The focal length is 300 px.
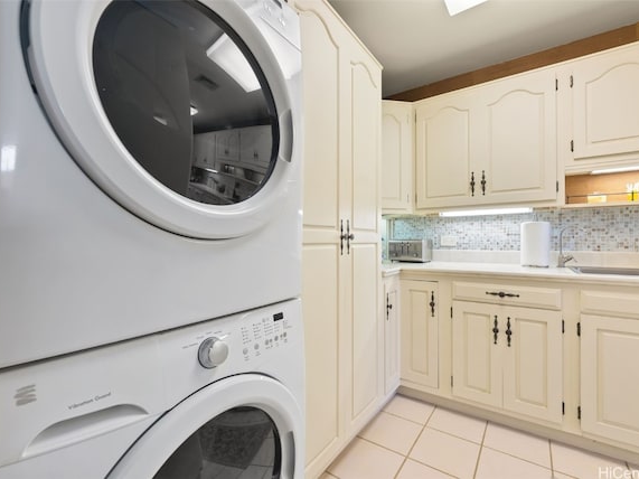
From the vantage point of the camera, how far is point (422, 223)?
8.30 ft

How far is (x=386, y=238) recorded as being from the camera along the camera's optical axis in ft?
8.61

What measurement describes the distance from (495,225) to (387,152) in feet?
3.19

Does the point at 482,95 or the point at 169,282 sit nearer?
the point at 169,282

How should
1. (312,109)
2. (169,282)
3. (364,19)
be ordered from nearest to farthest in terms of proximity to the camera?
(169,282) < (312,109) < (364,19)

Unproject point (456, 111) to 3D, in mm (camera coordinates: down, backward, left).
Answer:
(-905, -2072, -967)

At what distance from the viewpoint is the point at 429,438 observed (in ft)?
5.23

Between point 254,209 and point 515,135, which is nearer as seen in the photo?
point 254,209

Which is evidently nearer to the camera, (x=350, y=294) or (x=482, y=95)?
(x=350, y=294)

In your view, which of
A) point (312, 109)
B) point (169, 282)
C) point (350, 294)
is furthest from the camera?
point (350, 294)

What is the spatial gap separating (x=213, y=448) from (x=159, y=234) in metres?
0.44

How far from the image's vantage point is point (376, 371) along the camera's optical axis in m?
1.67

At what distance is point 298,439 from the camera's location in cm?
75

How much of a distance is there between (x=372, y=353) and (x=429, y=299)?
551 mm

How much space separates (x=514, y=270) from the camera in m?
1.73

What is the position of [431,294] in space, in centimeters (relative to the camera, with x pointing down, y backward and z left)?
(36, -189, -72)

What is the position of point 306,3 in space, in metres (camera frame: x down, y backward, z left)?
(-0.90, -1.14, 0.05)

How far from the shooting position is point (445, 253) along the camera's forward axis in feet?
7.78

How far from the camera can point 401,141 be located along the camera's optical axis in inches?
87.1

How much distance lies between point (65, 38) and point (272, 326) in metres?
0.60

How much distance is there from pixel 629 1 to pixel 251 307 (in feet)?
7.88

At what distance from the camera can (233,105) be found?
0.66 metres

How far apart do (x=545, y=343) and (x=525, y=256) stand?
558 millimetres
